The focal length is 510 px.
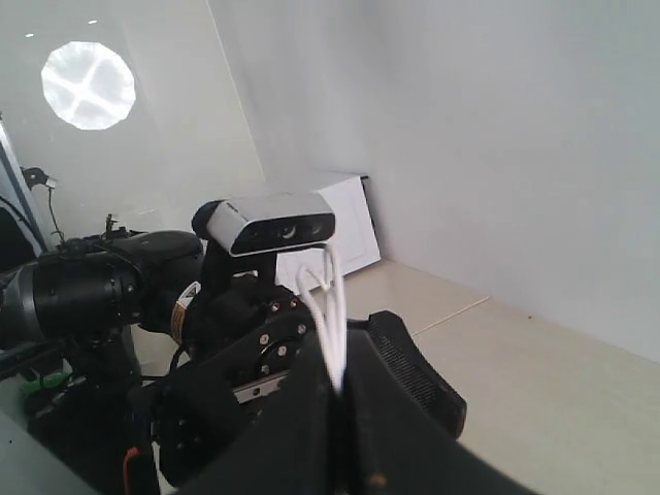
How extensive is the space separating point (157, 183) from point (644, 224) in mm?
1757

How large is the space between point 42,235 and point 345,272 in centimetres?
80.4

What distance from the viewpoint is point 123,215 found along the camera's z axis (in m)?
2.015

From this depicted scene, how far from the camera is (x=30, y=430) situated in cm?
117.8

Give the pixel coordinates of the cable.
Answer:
(328, 310)

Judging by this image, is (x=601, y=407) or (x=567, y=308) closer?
(x=601, y=407)

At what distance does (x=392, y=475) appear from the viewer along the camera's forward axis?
0.209 feet

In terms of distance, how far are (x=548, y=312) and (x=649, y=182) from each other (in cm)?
33.4

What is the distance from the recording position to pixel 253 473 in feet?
0.215

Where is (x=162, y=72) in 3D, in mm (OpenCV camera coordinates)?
(-636, -590, 1959)

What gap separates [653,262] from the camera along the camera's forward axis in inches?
27.18

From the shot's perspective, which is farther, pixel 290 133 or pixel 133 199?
pixel 133 199

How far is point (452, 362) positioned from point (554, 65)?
19.64 inches

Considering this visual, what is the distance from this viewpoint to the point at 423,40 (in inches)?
36.93

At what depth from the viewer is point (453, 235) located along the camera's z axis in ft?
3.533

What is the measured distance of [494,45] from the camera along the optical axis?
31.27 inches

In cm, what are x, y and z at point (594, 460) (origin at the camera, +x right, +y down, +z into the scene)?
(32.4, 28.5, 62.6)

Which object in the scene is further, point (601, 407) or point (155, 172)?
point (155, 172)
